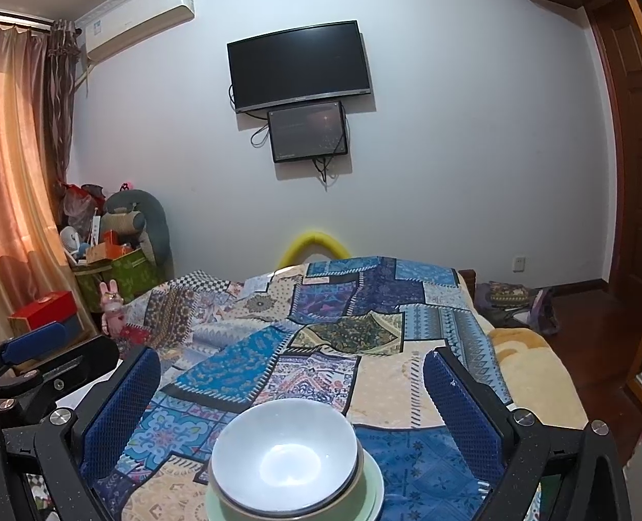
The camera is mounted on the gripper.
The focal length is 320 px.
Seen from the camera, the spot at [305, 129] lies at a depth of 1.53m.
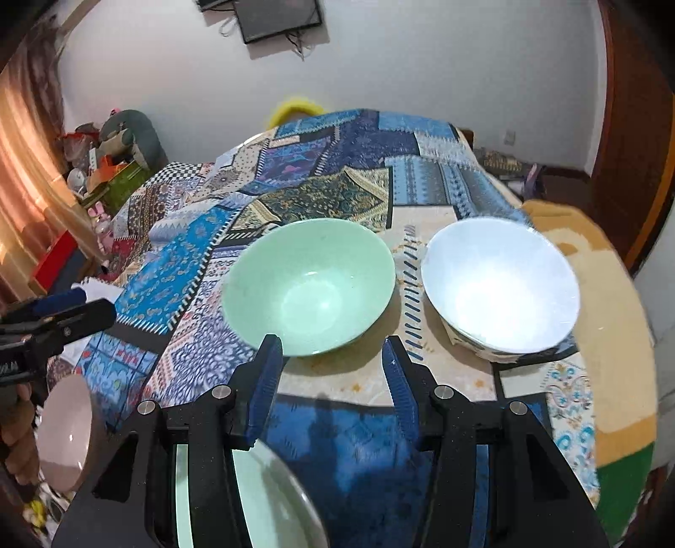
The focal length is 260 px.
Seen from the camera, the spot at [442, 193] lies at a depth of 0.36m.
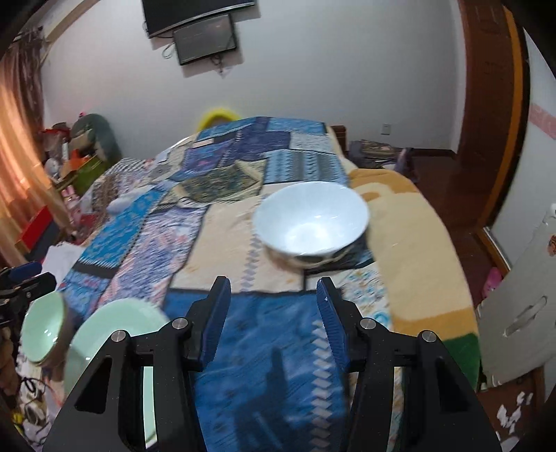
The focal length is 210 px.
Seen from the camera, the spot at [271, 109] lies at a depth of 1.33m.
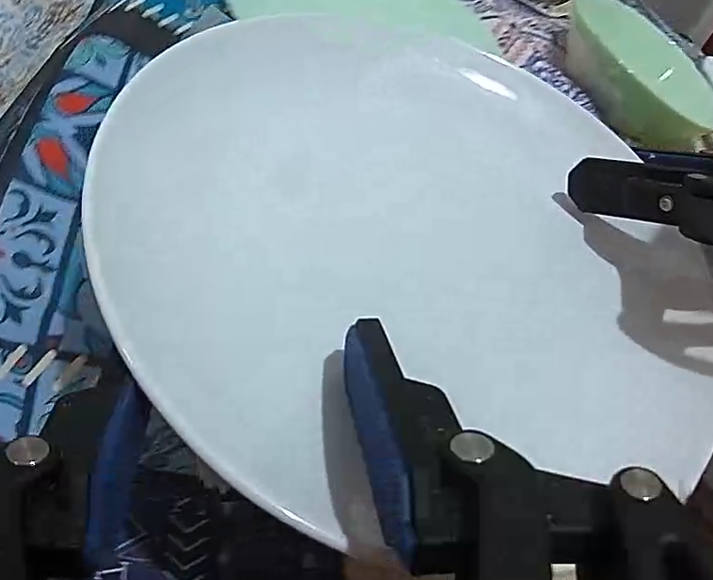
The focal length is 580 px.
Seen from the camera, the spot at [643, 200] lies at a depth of 0.17m.
